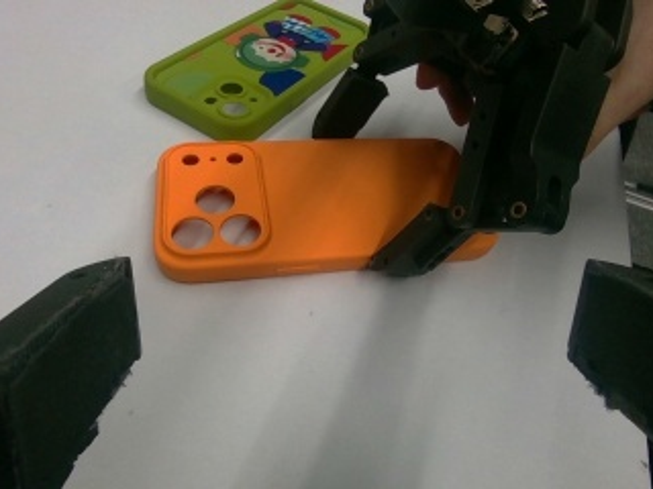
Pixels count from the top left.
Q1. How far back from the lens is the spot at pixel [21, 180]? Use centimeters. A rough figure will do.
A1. 20 cm

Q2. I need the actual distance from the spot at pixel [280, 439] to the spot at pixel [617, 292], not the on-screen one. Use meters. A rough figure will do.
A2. 0.11 m

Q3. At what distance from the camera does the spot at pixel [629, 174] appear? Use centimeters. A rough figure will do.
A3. 154 cm

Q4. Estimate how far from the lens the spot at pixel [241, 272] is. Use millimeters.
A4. 176 mm

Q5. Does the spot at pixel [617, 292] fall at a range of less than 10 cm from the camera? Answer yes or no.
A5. Yes

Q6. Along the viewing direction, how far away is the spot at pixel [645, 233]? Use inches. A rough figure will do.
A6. 54 in

